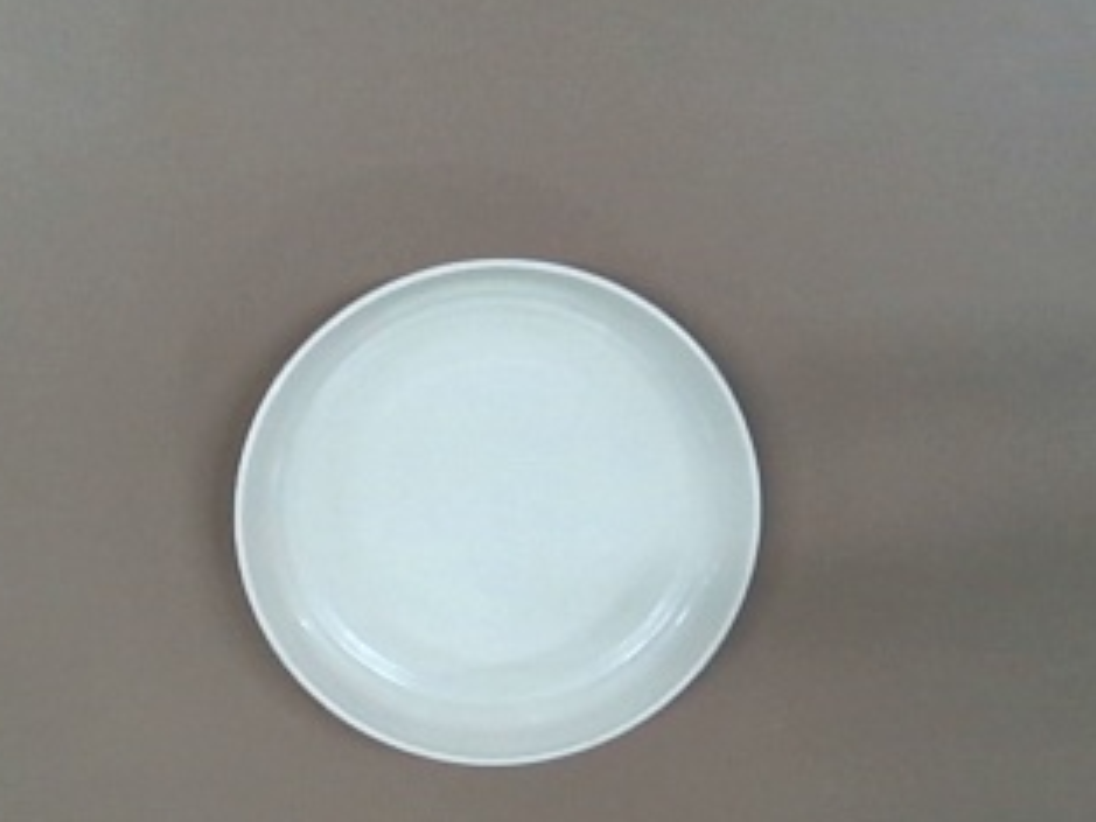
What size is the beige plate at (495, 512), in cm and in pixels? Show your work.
Real size ≈ 19.9 cm
Opposite edges: (232, 512), (761, 512)
Size in the image = 761 - 232 = 529 px
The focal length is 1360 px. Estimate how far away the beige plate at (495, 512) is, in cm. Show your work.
Distance = focal length * real size / size in the image = 1360 * 19.9 / 529 = 51.2 cm
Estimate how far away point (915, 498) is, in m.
0.536
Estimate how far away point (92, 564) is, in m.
0.535
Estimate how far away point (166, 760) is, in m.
0.557
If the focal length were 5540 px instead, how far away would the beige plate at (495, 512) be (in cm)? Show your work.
Distance = focal length * real size / size in the image = 5540 * 19.9 / 529 = 208.4 cm
